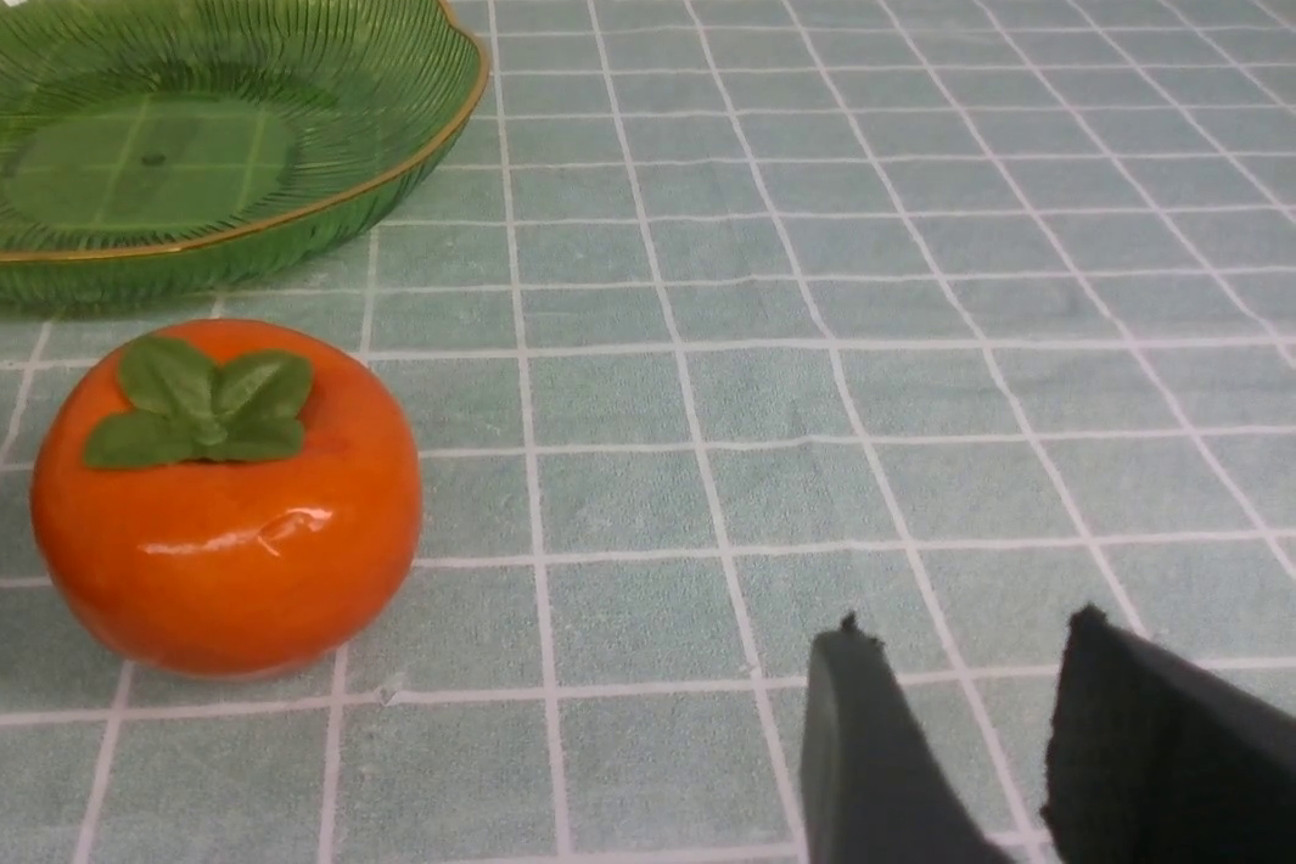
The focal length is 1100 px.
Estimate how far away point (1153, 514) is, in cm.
30.3
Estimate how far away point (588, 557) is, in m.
0.285
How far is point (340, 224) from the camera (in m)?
0.346
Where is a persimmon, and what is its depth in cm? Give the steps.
Position in the image: (228, 476)
Opposite edges: (31, 498), (421, 498)
Size in the image = 421 − 31 = 390 px
Actual size ≈ 8.0 cm
Depth = focal length × actual size ÷ size in the image = 1100 × 8.0 ÷ 390 = 22.6 cm
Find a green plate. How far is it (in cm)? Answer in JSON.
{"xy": [97, 147], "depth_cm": 42.9}
